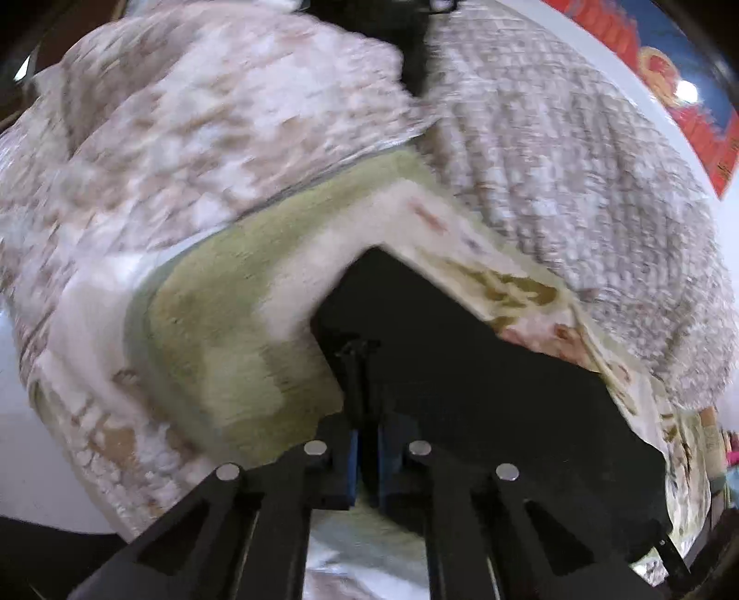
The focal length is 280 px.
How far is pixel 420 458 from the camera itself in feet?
0.246

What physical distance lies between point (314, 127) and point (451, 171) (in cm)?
33.0

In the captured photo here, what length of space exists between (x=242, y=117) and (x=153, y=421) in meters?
0.182

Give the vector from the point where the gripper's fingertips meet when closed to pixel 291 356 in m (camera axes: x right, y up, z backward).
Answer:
(-0.035, 0.016, -0.003)

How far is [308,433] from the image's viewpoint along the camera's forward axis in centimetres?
11.5

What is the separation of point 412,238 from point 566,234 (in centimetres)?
39.5

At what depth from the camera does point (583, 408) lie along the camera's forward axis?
0.714 feet

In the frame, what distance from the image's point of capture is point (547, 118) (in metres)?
0.344

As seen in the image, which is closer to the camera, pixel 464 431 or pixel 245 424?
pixel 245 424

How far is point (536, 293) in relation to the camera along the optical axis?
1.179ft

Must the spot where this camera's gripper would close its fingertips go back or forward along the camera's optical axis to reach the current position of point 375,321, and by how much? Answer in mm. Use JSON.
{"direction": "forward", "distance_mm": 40}

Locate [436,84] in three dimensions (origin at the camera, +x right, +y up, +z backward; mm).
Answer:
(119, 394, -348)

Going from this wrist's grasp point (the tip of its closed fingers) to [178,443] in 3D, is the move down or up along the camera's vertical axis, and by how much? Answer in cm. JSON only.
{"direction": "down", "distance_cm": 1.9}

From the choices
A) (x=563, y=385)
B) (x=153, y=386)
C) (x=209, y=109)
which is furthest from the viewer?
(x=563, y=385)

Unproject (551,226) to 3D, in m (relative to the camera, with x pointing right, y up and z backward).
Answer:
(0.349, 0.171, -0.431)

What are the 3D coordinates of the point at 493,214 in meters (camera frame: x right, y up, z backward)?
(0.232, 0.186, -0.452)

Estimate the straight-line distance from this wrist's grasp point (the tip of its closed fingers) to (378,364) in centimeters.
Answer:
2.6

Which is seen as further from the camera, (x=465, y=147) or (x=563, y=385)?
(x=465, y=147)

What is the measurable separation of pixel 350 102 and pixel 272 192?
130mm

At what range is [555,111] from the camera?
333 millimetres

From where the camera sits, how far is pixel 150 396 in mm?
95

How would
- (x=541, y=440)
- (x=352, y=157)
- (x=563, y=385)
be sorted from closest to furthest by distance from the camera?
(x=541, y=440) → (x=563, y=385) → (x=352, y=157)

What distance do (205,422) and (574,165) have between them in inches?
24.85

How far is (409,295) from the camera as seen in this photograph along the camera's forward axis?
199 mm

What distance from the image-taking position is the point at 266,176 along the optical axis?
7.08 inches

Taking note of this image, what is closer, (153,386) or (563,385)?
(153,386)

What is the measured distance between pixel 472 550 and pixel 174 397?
11.9 cm
